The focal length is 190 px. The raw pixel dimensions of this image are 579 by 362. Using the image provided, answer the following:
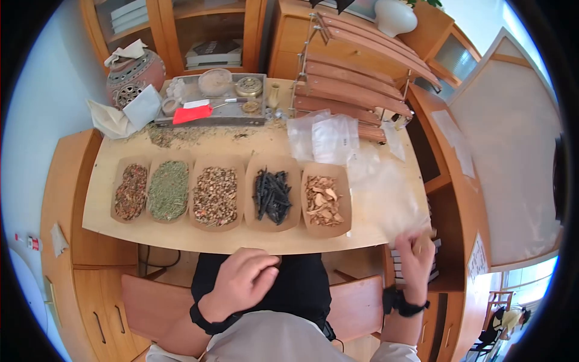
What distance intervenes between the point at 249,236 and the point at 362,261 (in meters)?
1.147

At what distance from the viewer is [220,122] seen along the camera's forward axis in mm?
445

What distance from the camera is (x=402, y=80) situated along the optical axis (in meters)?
0.463

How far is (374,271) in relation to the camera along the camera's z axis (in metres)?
1.083

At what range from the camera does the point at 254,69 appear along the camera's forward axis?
70.3 centimetres

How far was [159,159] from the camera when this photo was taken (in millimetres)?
385

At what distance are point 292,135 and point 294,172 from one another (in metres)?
0.093

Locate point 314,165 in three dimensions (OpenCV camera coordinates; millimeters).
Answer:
(70, -32, 433)

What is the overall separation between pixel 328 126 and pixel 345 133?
2.10 inches

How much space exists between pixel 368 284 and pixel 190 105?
0.908 meters

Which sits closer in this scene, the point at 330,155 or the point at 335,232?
the point at 335,232

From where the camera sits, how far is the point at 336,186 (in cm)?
44.2

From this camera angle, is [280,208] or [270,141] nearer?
[280,208]

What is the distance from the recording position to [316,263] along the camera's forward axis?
60.4 centimetres

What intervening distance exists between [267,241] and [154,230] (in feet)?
0.840

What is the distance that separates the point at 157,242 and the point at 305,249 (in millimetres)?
332

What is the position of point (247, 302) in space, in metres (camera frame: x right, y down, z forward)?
(-0.057, 0.190, 0.239)

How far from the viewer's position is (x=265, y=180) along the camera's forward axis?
0.412 metres

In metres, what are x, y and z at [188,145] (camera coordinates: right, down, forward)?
(-0.244, -0.086, 0.427)

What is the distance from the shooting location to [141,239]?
31.2 cm
